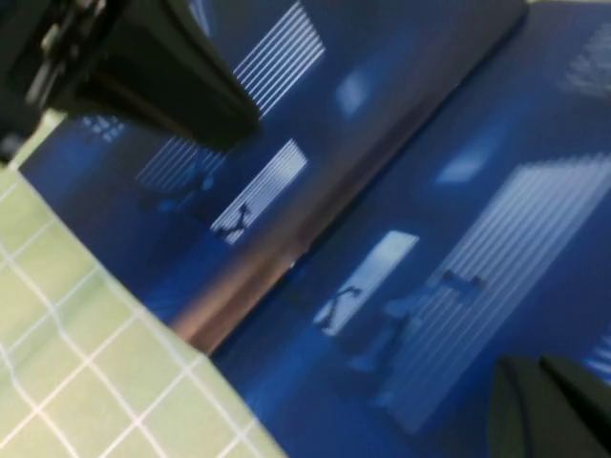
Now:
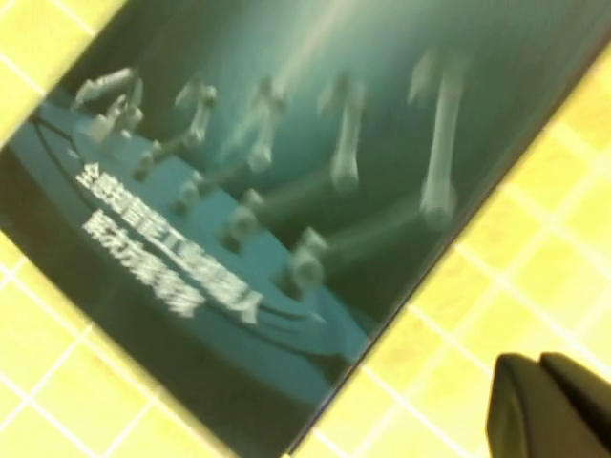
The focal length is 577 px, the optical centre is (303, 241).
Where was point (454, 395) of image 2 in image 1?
out of view
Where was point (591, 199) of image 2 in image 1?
out of view
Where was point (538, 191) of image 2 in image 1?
out of view
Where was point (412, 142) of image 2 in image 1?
out of view
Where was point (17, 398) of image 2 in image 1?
out of view
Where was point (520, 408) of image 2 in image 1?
on the gripper
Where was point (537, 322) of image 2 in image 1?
out of view
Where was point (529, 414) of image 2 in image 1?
on the gripper
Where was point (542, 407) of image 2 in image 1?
on the gripper
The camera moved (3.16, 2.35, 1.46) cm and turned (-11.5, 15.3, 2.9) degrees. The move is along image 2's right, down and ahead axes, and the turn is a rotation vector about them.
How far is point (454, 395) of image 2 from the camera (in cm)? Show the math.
Match in image 1: out of view, so can't triangulate
Estimated depth ≈ 29.2 cm
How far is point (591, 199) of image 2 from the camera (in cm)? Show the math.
Match in image 1: out of view, so can't triangulate
Estimated depth ≈ 30.0 cm
